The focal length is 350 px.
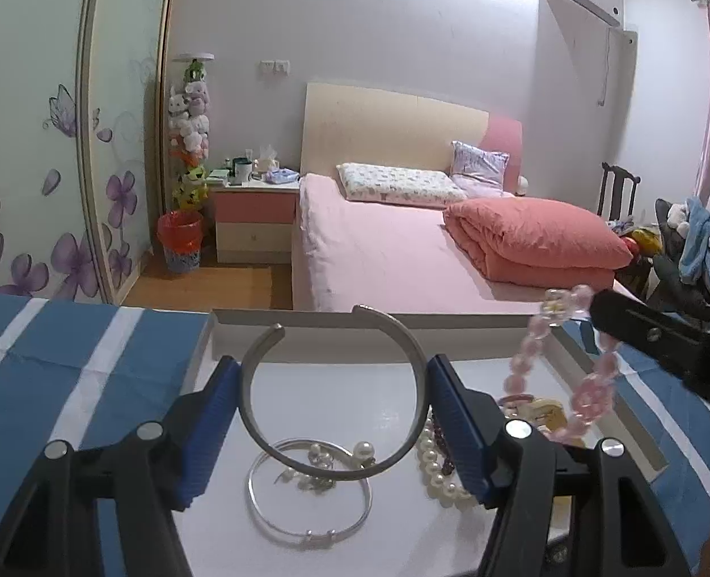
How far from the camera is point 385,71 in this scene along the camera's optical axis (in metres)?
1.806

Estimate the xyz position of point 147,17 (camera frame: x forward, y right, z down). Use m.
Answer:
(1.143, -1.059, -1.406)

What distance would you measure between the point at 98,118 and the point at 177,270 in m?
0.931

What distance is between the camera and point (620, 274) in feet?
6.370

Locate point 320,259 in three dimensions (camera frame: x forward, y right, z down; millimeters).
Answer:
(1141, -114, -96)

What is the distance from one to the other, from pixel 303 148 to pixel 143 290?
1195 mm

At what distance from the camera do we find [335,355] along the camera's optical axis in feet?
0.914

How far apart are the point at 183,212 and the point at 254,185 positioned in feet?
1.473

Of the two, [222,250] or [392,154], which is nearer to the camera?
[222,250]

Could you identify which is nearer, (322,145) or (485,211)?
(485,211)

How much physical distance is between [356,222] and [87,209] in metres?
1.144

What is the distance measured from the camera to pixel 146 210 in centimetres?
169.8

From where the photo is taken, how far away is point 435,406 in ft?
0.351

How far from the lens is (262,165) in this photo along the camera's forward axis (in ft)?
6.002

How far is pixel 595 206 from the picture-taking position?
2.438m

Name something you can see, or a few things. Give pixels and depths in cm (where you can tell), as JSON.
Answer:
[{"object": "nightstand", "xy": [254, 223], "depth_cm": 179.3}, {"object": "white tray", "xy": [244, 331], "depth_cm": 26.6}, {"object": "pink bed", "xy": [392, 258], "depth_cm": 120.0}, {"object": "open silver cuff bangle", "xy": [414, 377]}, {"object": "white pearl bracelet", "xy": [435, 469]}]

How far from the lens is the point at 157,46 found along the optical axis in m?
1.384
